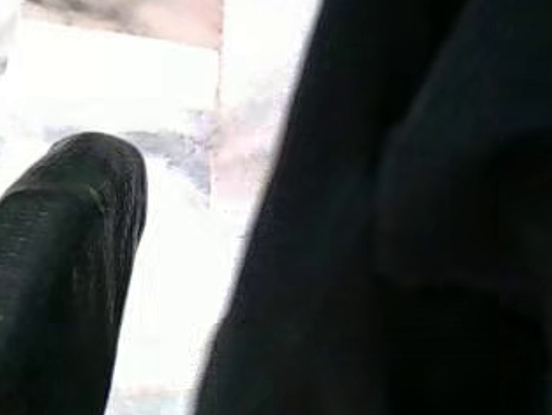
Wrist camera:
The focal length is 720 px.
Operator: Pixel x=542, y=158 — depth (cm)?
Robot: About 8.9 cm
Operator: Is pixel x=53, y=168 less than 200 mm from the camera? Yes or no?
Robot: Yes
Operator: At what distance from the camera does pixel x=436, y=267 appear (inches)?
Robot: About 4.2 in
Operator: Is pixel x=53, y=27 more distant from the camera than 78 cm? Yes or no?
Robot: Yes
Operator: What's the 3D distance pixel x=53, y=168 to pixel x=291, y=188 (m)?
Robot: About 0.035 m
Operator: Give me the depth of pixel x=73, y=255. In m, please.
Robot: About 0.069 m
